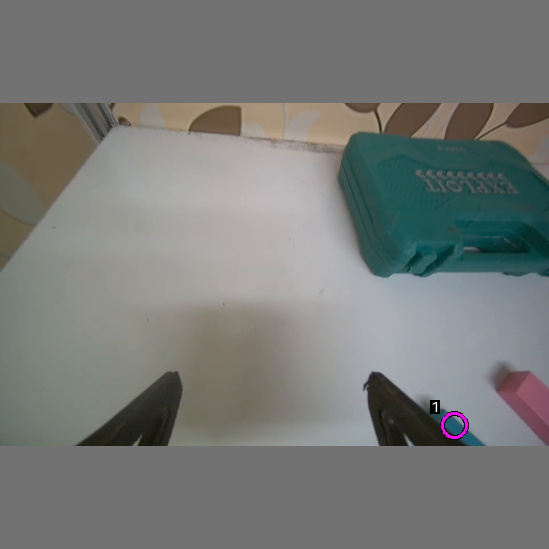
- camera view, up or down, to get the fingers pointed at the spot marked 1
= down
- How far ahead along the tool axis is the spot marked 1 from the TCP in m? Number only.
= 0.017
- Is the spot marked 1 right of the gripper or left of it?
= right
